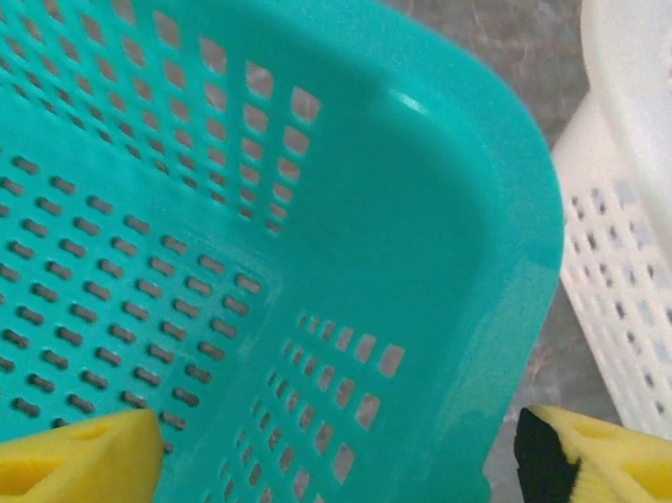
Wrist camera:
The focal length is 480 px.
depth at the point at <578, 226> = 153 millimeters
which nearer the point at <28, 360> or the point at <489, 326> = The point at <489, 326>
dist the point at <633, 199> to the point at <578, 226> = 38 millimeters
farther item, the point at <633, 199> vs the point at <533, 297> = The point at <633, 199>
the point at <472, 31> vs the point at <3, 491> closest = The point at <3, 491>
the point at <489, 326> → the point at <533, 297> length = 9 millimeters
